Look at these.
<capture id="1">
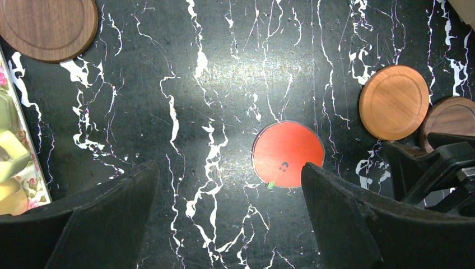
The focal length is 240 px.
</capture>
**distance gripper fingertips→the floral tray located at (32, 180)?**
roughly 228 mm

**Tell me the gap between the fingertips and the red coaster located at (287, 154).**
roughly 149 mm

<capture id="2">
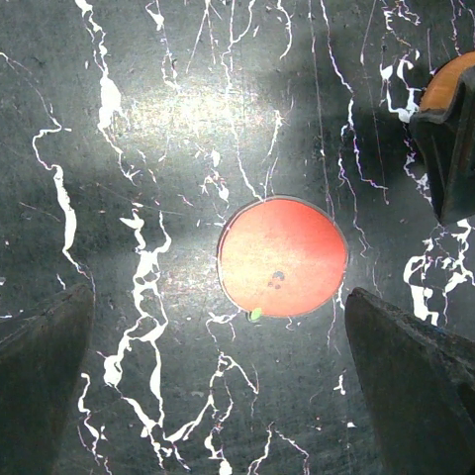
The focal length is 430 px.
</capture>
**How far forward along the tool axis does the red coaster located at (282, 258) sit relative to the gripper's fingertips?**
roughly 88 mm

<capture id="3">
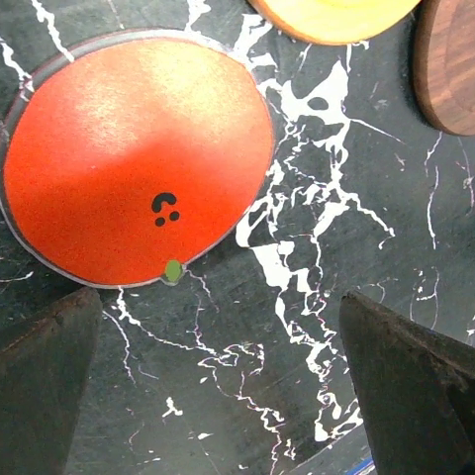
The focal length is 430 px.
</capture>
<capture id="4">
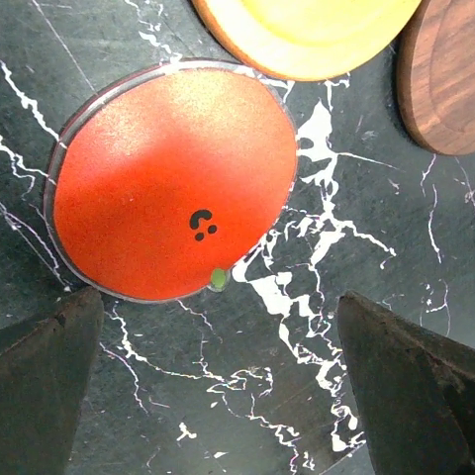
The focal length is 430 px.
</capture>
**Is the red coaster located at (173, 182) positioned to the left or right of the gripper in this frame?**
left

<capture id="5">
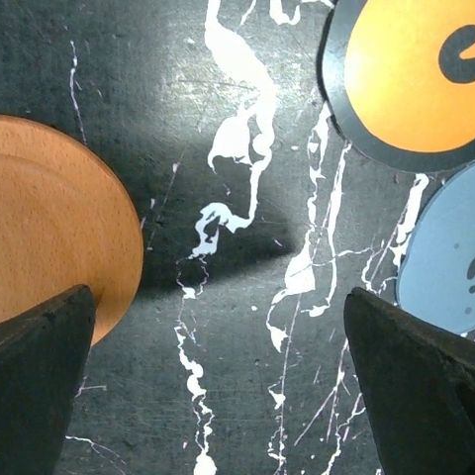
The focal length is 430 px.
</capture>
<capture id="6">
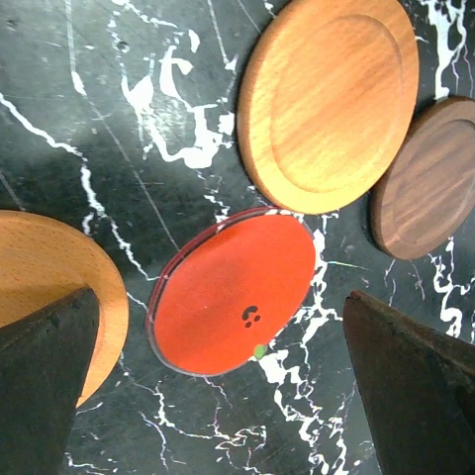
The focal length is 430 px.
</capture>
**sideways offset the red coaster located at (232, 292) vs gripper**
6 mm right

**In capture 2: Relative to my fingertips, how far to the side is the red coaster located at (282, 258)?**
40 mm right

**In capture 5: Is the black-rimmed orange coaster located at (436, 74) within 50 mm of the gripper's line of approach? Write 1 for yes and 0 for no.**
0

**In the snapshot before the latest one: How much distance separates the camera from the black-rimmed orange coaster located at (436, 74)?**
roughly 156 mm

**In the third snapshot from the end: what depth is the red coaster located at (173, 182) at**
roughly 134 mm

